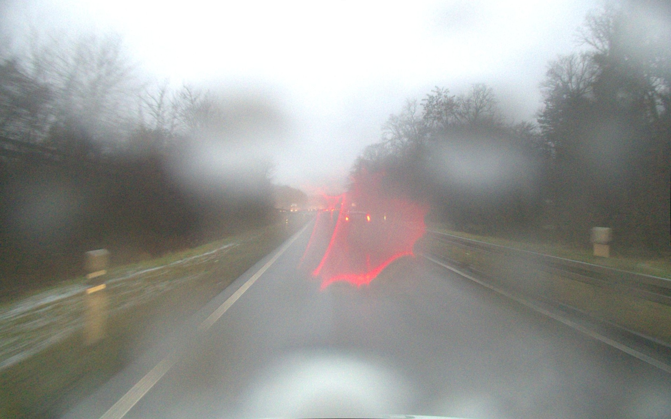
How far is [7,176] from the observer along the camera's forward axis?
1515cm

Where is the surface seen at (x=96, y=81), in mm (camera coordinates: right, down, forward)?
(-9098, -4411, 21035)

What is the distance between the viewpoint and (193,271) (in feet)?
44.0

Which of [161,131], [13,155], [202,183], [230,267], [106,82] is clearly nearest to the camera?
[230,267]

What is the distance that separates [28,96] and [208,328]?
12896 millimetres

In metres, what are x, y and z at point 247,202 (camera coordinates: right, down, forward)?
(-8.80, -0.30, 53.28)

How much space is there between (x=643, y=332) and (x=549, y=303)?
8.17 feet

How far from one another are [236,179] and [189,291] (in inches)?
1602

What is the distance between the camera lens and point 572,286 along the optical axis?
10.5 metres

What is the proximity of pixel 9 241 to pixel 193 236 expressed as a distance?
17348 millimetres

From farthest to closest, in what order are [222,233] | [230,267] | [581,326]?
[222,233] > [230,267] > [581,326]

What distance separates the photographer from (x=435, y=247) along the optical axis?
72.5ft

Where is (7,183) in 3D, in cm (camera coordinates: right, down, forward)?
(-905, -58, 1532)

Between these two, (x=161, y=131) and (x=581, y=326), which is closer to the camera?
(x=581, y=326)

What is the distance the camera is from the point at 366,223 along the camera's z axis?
29.4 metres

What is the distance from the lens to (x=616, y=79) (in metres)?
30.4

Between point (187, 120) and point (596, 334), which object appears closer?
point (596, 334)

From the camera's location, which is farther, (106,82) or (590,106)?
(590,106)

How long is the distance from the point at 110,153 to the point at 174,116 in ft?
30.7

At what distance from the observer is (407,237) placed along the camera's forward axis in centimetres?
2916

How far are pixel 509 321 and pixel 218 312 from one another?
4222mm

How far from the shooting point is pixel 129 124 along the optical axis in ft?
82.1

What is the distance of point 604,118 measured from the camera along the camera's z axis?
30.1 metres
